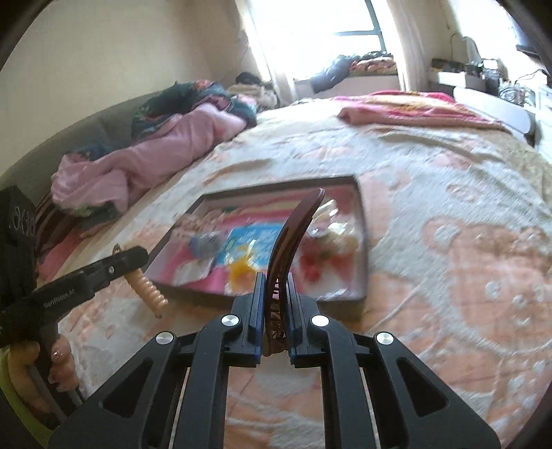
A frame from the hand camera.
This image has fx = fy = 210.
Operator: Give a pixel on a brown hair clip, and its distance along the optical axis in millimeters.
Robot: (x=288, y=242), 96 millimetres
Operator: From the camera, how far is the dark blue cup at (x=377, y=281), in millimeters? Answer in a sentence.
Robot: I don't see a dark blue cup.
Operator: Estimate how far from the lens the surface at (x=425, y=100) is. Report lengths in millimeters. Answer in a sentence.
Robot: The depth is 827 millimetres.
